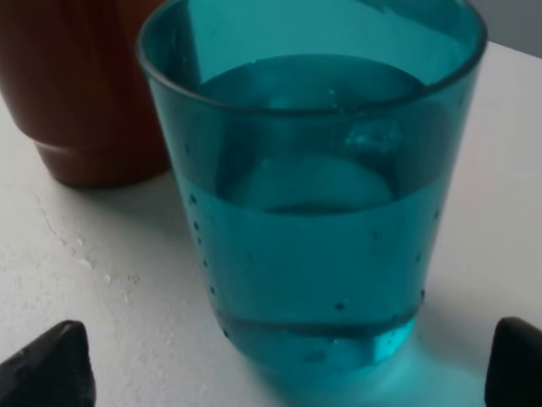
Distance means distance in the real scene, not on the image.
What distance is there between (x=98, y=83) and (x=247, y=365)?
0.372 feet

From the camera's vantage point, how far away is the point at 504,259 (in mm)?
192

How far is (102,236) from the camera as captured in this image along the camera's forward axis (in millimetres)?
206

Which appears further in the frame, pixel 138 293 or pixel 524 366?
pixel 138 293

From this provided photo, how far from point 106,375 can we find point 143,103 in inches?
3.98

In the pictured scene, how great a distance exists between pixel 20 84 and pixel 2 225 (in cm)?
6.1

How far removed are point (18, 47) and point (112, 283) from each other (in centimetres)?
8.8

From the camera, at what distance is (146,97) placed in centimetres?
20.2

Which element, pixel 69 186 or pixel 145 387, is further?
pixel 69 186

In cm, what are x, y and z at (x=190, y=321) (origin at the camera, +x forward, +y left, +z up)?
(17.6, 2.8, -4.0)

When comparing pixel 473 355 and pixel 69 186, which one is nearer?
pixel 473 355

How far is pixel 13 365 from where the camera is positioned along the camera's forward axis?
96mm

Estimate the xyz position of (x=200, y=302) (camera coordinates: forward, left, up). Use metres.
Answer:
(0.182, 0.025, -0.034)

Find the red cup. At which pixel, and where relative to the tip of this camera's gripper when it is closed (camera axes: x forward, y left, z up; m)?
[80, 93], offset (0.071, 0.073, 0.071)

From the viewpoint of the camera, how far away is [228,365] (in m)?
0.164

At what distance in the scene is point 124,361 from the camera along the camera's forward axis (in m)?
0.167

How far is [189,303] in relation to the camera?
18.1 cm

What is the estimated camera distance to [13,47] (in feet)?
0.584
